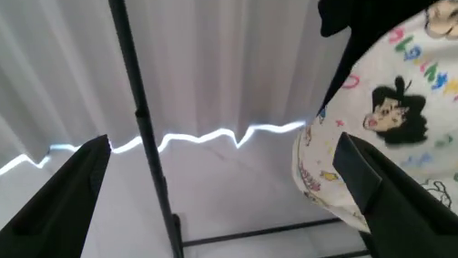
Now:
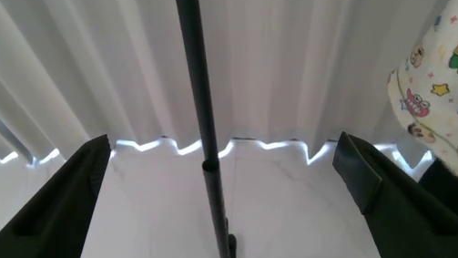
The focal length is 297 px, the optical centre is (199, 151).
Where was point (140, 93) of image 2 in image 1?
[71, 94]
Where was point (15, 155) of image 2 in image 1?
out of view
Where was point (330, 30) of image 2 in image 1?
[236, 24]
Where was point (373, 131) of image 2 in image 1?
[285, 112]
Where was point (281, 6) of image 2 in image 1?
[193, 5]
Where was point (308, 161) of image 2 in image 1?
[237, 146]
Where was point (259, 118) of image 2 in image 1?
[188, 110]
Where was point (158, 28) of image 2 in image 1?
[84, 27]
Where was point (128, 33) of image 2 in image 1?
[55, 33]
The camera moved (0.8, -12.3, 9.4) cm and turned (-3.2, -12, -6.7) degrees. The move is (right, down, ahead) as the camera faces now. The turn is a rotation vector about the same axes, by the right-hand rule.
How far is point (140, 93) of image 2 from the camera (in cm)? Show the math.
Same point in image 1: (71, 94)
Lens distortion: small
Without the rotation = (71, 94) rotated by (3.2, 12, 6.7) degrees = (146, 70)
Parallax in y = 70 - 93 = -23 px
Pixels from centre = 70 - 151 = -81 px
Depth = (focal length * move down - pixels from centre * move ahead) / parallax = (297 * (-12.3) - (-81) * 9.4) / (-23) = (-3653.1 - (-761.4)) / (-23) = -2891.7 / (-23) = 125.7 cm
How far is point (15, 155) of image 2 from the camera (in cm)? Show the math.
Same point in image 1: out of view, so can't triangulate
Depth by eye: about 147.0 cm
